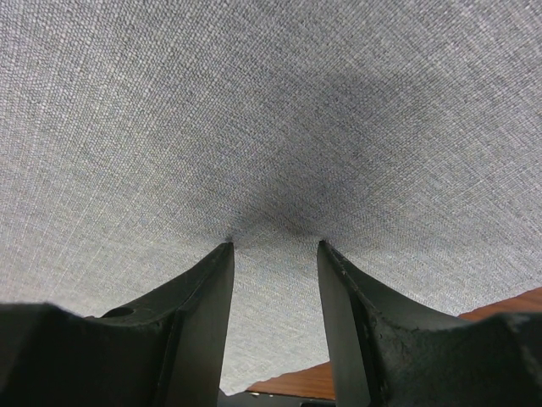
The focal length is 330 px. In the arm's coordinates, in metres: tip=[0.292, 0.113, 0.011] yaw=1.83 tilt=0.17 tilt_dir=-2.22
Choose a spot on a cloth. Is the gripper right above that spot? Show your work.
Cloth: at (172, 129)
Going straight down, the gripper lands at: (275, 245)
Gap right in the image: about -0.033 m
Gap up in the image: about 0.058 m
Image right, in the arm's axes = (cos(yaw), sin(yaw)) = (cos(1.83), sin(1.83)) = (-0.256, 0.967)
Image up, in the arm's axes = (-sin(yaw), cos(yaw)) = (-0.967, -0.256)
Move = gap right * image right + gap up * image up = -0.033 * (-0.256, 0.967) + 0.058 * (-0.967, -0.256) = (-0.048, -0.047) m
Target = tip + move = (0.292, 0.113) + (-0.048, -0.047) = (0.244, 0.066) m
Distance to move = sqrt((-0.048)^2 + (-0.047)^2) = 0.067 m
Lined up (within 0.02 m)? 0.067 >= 0.02, so no
